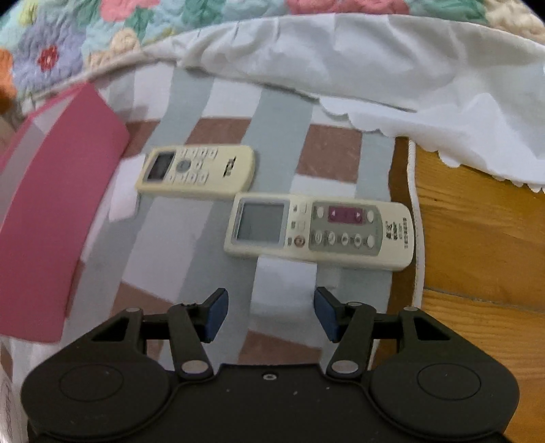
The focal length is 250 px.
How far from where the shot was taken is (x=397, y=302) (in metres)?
0.165

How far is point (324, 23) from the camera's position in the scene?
0.154 meters

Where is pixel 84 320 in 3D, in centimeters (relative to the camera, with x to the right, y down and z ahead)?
(-19.1, 8.7, 20.1)

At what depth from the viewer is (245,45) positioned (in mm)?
199

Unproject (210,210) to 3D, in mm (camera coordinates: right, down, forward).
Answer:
(-52, -23, 218)

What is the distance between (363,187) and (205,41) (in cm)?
22.3

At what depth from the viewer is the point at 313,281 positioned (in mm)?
172

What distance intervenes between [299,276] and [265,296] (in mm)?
28

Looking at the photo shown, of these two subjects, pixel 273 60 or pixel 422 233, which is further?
pixel 273 60

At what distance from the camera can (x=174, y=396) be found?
4.6 centimetres

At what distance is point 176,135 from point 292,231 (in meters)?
0.189

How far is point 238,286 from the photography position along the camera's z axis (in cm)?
19.1

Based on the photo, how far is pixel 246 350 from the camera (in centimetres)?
17.4

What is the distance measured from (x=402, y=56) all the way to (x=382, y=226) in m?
0.150

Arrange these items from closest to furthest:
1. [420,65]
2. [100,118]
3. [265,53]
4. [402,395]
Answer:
[402,395]
[420,65]
[265,53]
[100,118]

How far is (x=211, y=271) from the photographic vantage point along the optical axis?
0.199 m

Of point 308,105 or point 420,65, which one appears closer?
point 420,65

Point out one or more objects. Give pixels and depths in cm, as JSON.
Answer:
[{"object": "grey-buttoned remote", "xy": [320, 230], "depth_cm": 17.9}]
